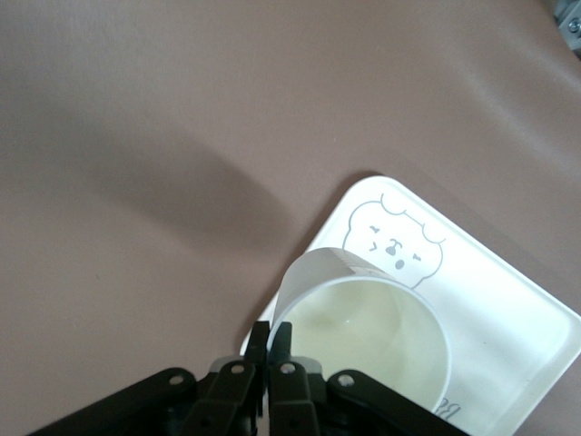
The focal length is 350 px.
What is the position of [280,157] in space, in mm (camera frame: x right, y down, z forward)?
(-10, -53, 290)

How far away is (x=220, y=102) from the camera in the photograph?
275 millimetres

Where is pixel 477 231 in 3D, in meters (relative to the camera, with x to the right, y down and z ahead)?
(0.171, 0.009, 0.325)

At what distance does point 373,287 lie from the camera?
209 mm

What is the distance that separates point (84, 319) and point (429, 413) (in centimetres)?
29.5

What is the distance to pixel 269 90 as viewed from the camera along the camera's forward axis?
10.96 inches

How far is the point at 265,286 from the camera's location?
12.24 inches

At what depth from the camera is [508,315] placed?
344 millimetres

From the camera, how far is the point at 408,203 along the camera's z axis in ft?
1.006

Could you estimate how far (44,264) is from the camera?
0.283m

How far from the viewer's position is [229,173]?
0.942 feet

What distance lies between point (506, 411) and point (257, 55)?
1.397ft

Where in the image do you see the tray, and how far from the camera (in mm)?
(507, 301), 340 mm

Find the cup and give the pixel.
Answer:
(371, 335)

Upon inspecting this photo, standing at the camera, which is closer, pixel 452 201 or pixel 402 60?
pixel 402 60

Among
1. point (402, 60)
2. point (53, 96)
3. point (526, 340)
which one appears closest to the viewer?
point (53, 96)

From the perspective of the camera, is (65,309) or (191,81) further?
(65,309)

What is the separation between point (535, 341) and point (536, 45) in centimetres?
28.0

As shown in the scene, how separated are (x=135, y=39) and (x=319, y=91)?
143 millimetres
